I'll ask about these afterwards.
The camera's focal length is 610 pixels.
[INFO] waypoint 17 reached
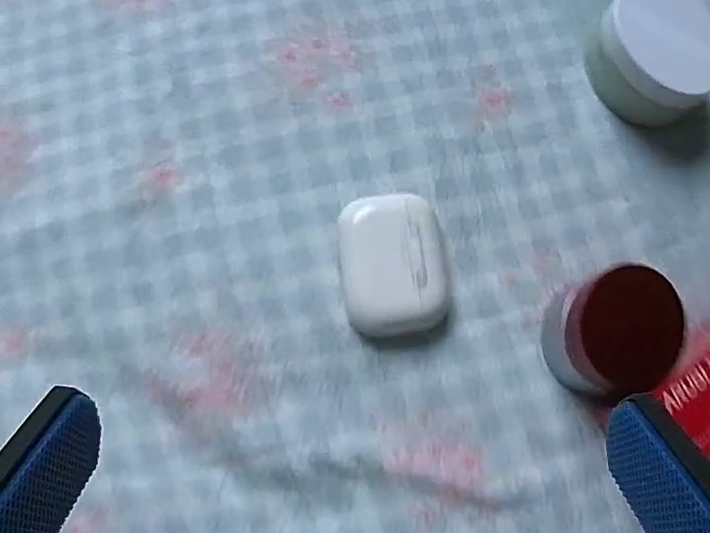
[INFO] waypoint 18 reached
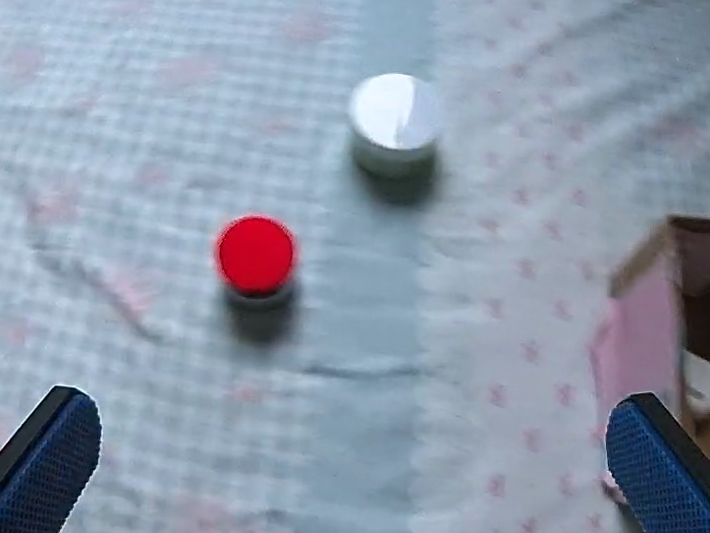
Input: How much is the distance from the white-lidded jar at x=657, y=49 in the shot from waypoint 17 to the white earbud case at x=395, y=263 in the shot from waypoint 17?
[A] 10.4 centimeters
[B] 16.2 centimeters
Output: B
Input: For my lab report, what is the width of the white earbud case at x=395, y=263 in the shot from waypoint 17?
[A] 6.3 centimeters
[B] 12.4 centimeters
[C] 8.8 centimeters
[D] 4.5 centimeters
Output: D
